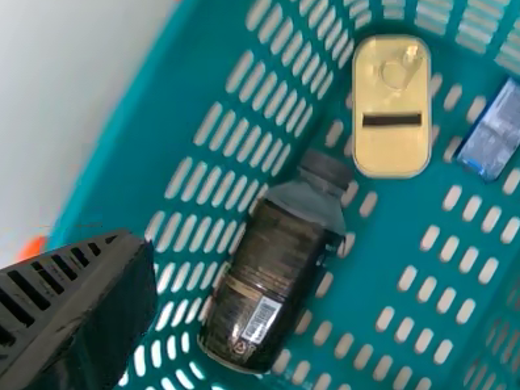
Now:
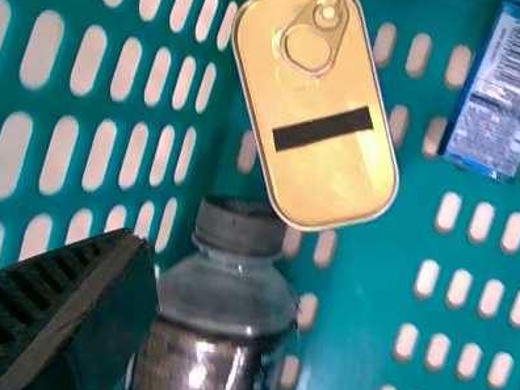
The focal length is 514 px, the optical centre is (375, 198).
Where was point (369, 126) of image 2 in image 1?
[419, 124]
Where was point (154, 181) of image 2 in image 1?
[286, 129]
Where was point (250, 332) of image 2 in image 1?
[323, 225]
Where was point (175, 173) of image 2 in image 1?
[296, 130]
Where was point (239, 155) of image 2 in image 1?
[328, 134]
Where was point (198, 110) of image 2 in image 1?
[318, 98]
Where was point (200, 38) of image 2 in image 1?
[333, 57]
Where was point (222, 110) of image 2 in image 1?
[326, 103]
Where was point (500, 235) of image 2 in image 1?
[482, 219]
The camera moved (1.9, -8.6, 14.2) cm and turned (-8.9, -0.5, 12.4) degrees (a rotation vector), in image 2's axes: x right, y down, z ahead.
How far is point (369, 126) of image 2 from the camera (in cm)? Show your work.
Same point in image 1: (419, 124)
Lens distortion: small
With the camera's turn undone = (419, 124) rotated by (8.9, 0.5, -12.4) degrees = (399, 32)
Shift in y = 32 - 126 = -94 px
Pixels from centre = 32 - 198 = -166 px
Depth = (focal length * move down - pixels from centre * move ahead) / shift = (514 * (-8.6) - (-166) * 14.2) / (-94) = (-4420.4 - (-2357.2)) / (-94) = -2063.2 / (-94) = 21.9 cm
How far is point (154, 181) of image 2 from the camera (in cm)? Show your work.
Same point in image 1: (286, 129)
Lens distortion: small
With the camera's turn undone = (286, 129) rotated by (8.9, 0.5, -12.4) degrees = (266, 67)
Shift in y = 67 - 181 = -114 px
Pixels from centre = 67 - 198 = -131 px
Depth = (focal length * move down - pixels from centre * move ahead) / shift = (514 * (-8.6) - (-131) * 14.2) / (-114) = (-4420.4 - (-1860.2)) / (-114) = -2560.2 / (-114) = 22.5 cm
